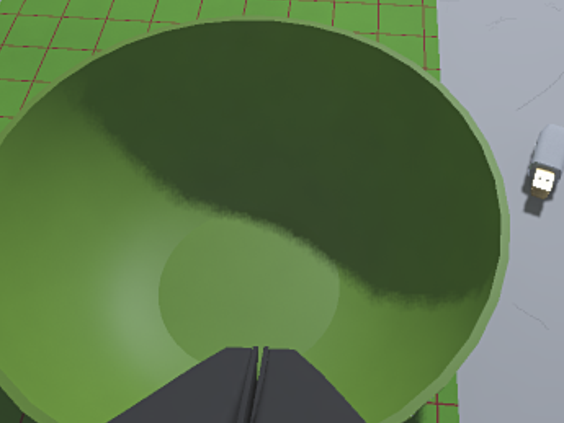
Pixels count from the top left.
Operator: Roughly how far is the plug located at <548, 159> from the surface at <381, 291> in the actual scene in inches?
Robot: about 4.2 inches
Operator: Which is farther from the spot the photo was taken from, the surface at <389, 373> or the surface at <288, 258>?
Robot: the surface at <288, 258>
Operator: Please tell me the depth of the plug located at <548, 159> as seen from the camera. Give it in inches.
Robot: about 13.0 inches
